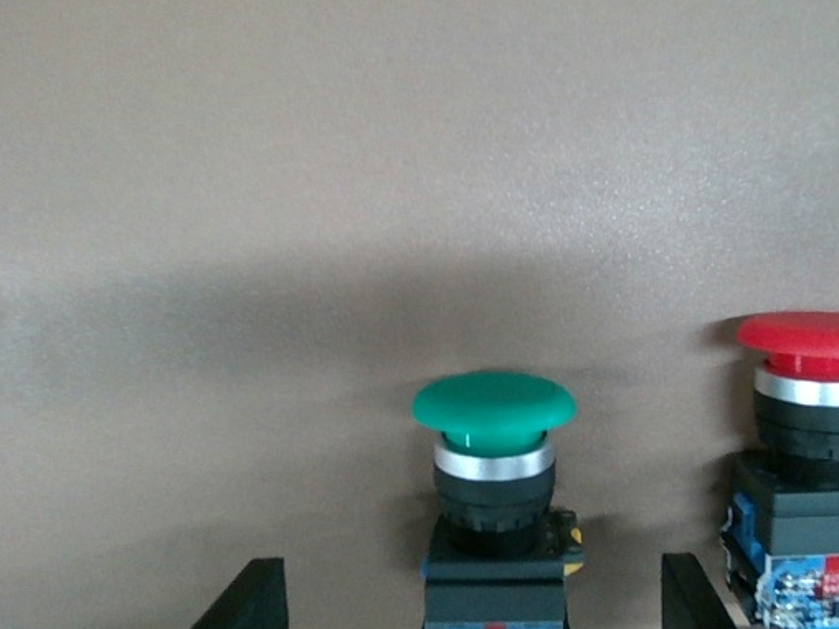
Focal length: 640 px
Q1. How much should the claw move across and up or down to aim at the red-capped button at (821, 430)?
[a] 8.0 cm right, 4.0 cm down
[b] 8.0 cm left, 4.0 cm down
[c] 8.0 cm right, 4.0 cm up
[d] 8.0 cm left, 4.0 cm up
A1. [c] 8.0 cm right, 4.0 cm up

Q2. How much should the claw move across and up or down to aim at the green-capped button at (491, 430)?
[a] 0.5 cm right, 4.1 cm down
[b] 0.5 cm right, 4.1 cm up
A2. [b] 0.5 cm right, 4.1 cm up

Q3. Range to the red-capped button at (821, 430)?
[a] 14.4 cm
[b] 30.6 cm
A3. [a] 14.4 cm

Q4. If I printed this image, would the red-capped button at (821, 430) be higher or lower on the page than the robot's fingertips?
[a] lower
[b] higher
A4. [b] higher

